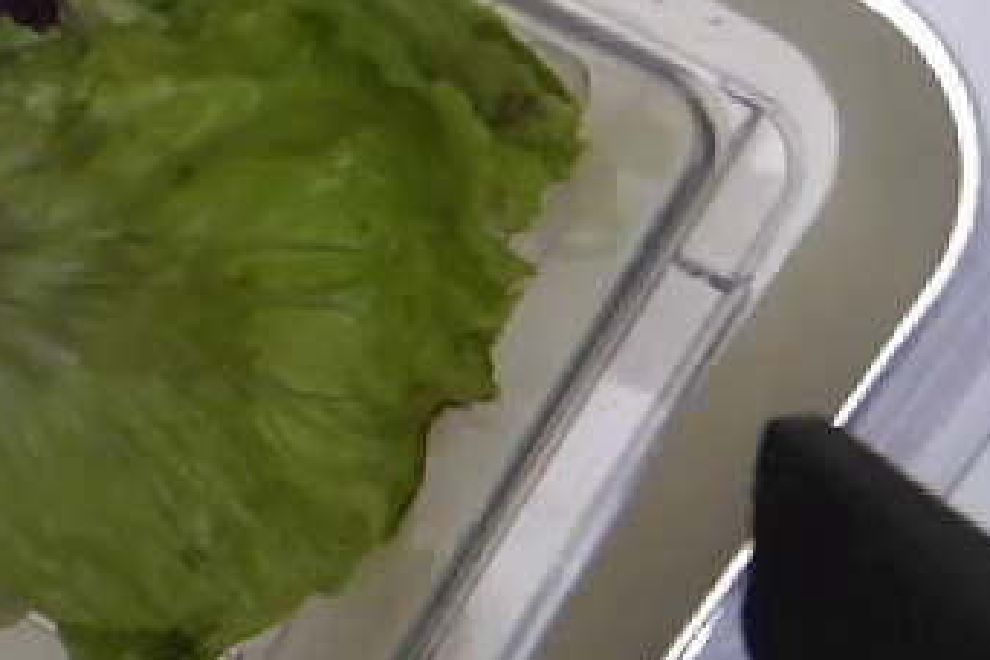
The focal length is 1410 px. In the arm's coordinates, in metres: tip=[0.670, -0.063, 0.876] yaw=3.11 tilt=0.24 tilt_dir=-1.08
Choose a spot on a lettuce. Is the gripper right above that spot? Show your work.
Lettuce: at (209, 325)
Where the gripper would land: (356, 294)
Error right in the picture: about -0.019 m
Error up in the picture: about -0.003 m
Picture right, in the arm's axes = (cos(yaw), sin(yaw)) = (cos(3.11), sin(3.11)) = (-1.000, 0.032)
Picture up, in the arm's axes = (-sin(yaw), cos(yaw)) = (-0.032, -1.000)
Move = error right * picture right + error up * picture up = -0.019 * (-1.000, 0.032) + (-0.003) * (-0.032, -1.000) = (0.019, 0.002) m
Goal = tip + move = (0.670, -0.063) + (0.019, 0.002) = (0.689, -0.061) m
Length of the move = sqrt(0.019^2 + 0.002^2) = 0.019 m
Lined up (within 0.02 m)? 0.019 < 0.02, so yes
